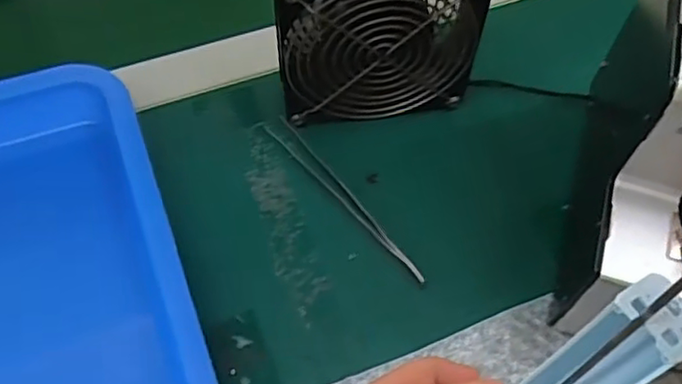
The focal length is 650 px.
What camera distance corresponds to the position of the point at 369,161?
1.361ft

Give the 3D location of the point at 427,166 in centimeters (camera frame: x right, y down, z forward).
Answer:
(5.6, -1.6, 41.5)

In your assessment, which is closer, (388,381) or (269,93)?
(388,381)

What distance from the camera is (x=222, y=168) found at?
410mm

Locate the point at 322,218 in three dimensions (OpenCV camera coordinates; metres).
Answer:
(-0.011, 0.016, 0.389)

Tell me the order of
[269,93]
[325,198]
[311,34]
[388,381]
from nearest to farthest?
[388,381] < [311,34] < [325,198] < [269,93]

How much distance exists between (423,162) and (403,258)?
0.243 feet

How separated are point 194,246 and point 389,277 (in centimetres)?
11.6

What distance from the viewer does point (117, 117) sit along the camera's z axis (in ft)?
1.26

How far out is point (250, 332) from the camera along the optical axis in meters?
0.35

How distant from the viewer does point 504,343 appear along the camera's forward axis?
348 mm

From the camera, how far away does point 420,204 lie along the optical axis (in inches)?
15.78

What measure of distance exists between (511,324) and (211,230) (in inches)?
7.10

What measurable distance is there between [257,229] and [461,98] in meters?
0.16

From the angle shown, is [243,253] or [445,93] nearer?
[243,253]

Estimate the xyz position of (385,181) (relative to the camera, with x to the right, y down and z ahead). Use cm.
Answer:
(2.8, -0.6, 40.8)

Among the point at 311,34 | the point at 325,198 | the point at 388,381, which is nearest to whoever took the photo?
the point at 388,381

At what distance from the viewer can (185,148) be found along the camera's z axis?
16.37 inches

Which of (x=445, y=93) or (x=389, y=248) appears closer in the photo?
(x=389, y=248)

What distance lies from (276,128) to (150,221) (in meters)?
0.11

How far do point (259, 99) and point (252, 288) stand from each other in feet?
0.44

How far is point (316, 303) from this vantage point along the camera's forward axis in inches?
14.32

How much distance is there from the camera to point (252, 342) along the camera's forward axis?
1.152 ft
